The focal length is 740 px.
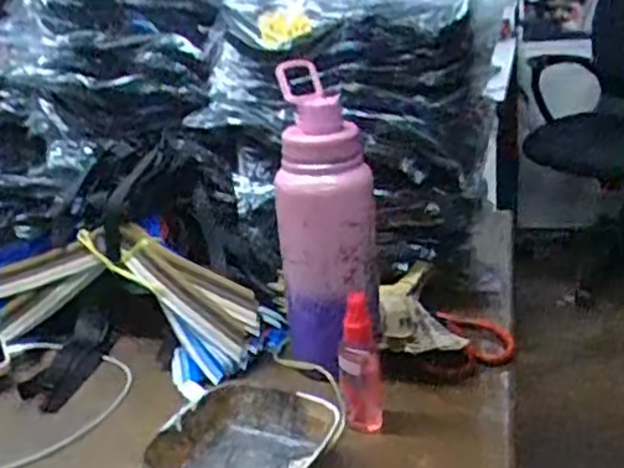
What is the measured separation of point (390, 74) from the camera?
2.409ft

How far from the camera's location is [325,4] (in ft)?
2.48

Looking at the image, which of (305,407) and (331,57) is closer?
(305,407)

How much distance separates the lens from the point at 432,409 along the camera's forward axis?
64.3 centimetres

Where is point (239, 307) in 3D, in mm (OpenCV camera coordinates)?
(-70, 72, 725)

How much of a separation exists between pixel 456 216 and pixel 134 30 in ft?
1.36

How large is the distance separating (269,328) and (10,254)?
34.1 centimetres

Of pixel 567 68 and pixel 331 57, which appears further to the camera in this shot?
pixel 567 68

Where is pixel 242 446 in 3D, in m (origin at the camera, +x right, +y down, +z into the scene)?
(-0.057, 0.172, 0.604)

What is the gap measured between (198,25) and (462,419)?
1.675 ft

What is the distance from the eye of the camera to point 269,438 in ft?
1.99

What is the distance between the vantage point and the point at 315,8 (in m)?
0.76

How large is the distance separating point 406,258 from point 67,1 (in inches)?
18.48

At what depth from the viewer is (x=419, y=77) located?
28.85 inches

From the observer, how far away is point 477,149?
2.663 feet

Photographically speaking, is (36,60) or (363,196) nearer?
(363,196)

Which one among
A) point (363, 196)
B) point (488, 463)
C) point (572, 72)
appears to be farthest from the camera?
point (572, 72)

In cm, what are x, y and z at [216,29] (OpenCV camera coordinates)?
(-10.4, -22.3, 81.0)

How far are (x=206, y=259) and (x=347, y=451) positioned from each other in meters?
0.30

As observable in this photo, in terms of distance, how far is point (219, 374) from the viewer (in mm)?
717

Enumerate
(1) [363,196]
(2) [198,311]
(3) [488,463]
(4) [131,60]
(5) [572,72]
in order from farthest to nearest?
(5) [572,72]
(4) [131,60]
(2) [198,311]
(1) [363,196]
(3) [488,463]

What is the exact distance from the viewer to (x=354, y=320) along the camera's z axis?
599mm

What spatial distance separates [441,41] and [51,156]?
499 millimetres
